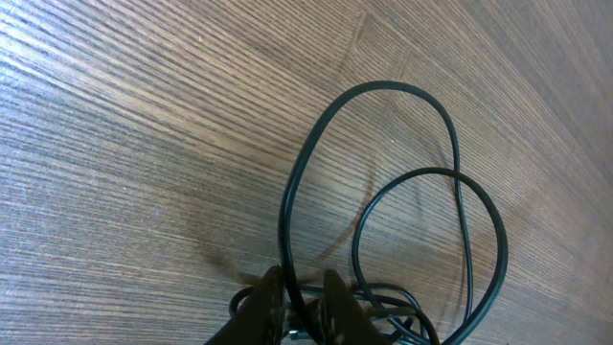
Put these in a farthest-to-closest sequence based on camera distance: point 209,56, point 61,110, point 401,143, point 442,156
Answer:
point 442,156
point 401,143
point 209,56
point 61,110

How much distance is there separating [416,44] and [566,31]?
0.645ft

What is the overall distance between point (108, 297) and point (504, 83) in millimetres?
278

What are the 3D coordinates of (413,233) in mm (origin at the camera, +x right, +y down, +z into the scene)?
(68, 38, 199)

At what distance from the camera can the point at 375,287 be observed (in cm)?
18.6

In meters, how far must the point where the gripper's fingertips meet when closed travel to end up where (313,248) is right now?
0.066

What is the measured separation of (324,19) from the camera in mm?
150

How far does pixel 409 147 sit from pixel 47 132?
0.564 ft

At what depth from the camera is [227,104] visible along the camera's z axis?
13.1 cm

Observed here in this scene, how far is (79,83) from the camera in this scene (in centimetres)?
10.5

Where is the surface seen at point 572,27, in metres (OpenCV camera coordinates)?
(0.240, -0.132, 0.278)

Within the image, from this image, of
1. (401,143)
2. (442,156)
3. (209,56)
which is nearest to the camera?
(209,56)

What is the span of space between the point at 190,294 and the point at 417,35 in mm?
182

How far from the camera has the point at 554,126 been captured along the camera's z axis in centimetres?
28.1

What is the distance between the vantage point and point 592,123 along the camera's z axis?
1.060ft

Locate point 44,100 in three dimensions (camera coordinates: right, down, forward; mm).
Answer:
(-86, -24, 101)

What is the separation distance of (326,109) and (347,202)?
5.1cm

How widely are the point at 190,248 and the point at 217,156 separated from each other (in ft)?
0.132

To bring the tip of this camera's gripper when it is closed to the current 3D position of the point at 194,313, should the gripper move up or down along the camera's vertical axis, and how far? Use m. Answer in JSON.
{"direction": "down", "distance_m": 0.027}

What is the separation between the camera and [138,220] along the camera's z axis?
11.9 centimetres

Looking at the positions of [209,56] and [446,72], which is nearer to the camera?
[209,56]

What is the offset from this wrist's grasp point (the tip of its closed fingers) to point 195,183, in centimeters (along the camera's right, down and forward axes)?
(-4.5, -3.0, 3.3)

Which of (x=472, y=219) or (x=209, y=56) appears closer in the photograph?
(x=209, y=56)

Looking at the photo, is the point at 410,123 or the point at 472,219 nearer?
the point at 410,123

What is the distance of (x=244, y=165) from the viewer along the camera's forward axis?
138 mm

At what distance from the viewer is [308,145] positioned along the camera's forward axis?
0.152 meters

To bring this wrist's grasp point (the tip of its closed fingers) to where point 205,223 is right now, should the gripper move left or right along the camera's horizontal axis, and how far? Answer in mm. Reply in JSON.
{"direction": "left", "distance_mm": 42}
